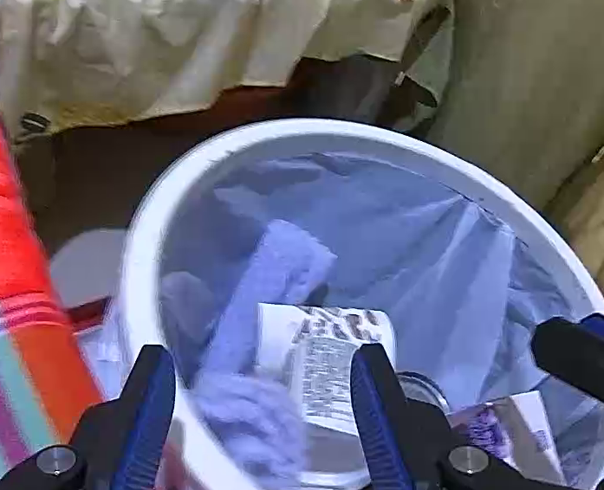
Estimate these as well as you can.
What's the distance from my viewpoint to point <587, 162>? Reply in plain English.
Roughly 878 mm.
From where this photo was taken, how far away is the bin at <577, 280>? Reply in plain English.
Somewhere near 263 mm.
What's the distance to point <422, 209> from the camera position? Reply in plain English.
Somewhere near 310 mm.
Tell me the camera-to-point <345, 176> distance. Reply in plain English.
Depth: 301 mm.
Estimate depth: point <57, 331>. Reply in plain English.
161 mm, roughly.
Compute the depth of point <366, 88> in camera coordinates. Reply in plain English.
1023 mm.
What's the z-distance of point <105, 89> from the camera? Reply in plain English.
I'd say 585 mm.
